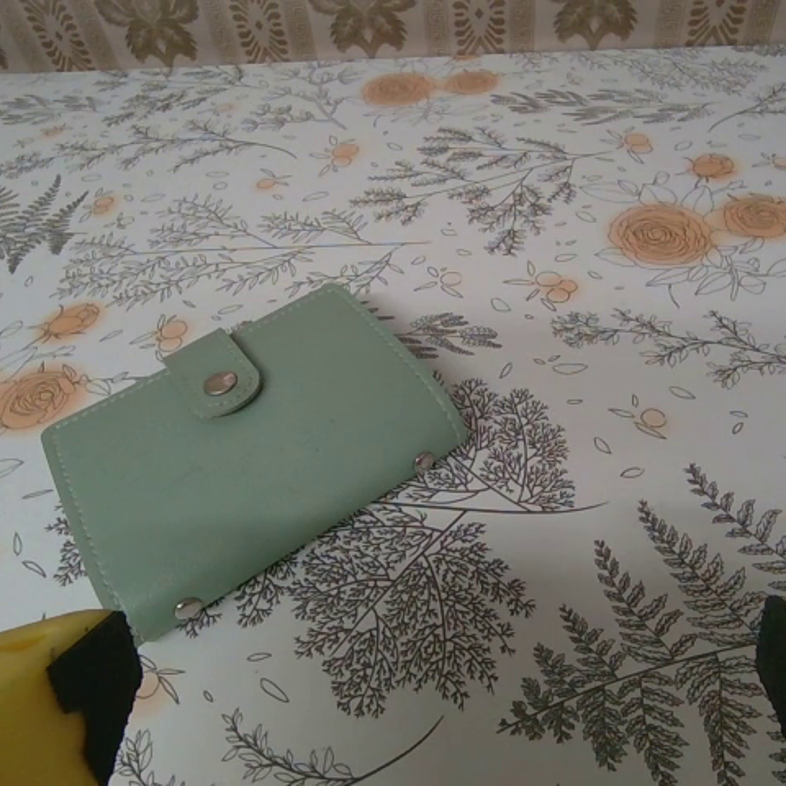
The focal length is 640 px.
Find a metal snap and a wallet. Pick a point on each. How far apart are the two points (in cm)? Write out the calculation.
Metal snap: at (218, 383), depth ≈ 19.1 cm
Wallet: at (274, 426), depth ≈ 18.4 cm
Offset across the image ≈ 2.2 cm
Depth offset = 19.1 - 18.4 = 0.7 cm
Straight-line distance = √(offset across the image² + depth offset²) = √(2.2² + 0.7²) = 2.3 cm
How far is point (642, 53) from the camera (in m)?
0.358
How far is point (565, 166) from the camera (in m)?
0.291
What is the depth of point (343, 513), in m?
0.177
